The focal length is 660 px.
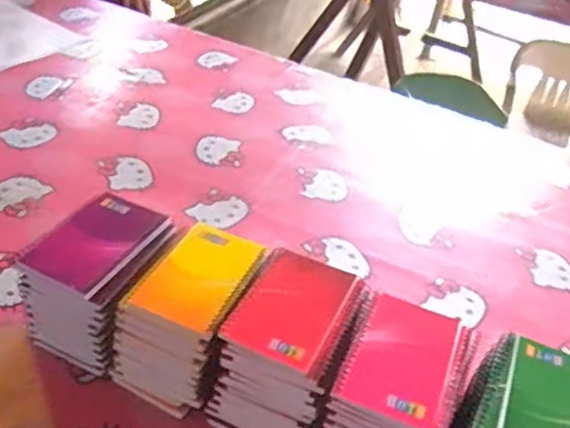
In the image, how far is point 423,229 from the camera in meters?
0.886

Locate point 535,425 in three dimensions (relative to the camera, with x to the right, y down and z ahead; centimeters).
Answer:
(19.3, 16.3, 51.2)

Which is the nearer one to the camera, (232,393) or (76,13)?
(232,393)

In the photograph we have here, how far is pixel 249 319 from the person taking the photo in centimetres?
56.2

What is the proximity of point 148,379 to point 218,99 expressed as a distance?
60.0 cm

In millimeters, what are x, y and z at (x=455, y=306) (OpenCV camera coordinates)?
(202, 110, 784)

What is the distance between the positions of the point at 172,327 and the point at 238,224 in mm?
301

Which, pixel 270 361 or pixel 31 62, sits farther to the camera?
pixel 31 62

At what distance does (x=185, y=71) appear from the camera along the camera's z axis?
1174mm

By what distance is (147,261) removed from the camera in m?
0.633

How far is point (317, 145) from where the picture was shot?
3.379 ft

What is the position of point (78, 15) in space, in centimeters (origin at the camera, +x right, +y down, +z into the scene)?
(-41.0, -39.2, 128.6)

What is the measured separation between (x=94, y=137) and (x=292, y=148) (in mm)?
296

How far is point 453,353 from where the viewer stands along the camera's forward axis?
566 millimetres

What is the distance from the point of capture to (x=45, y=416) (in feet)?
1.940

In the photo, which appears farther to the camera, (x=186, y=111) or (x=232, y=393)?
(x=186, y=111)

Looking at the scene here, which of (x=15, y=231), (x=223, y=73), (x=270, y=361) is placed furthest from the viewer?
(x=223, y=73)

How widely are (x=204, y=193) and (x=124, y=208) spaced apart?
0.753ft

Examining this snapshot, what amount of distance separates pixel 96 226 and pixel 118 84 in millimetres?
522

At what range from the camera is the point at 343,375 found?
52.9 cm

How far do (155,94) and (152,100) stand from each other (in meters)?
0.020

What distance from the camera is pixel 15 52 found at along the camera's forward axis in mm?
1122

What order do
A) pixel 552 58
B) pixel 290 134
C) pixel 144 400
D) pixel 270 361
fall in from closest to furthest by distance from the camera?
1. pixel 270 361
2. pixel 144 400
3. pixel 290 134
4. pixel 552 58
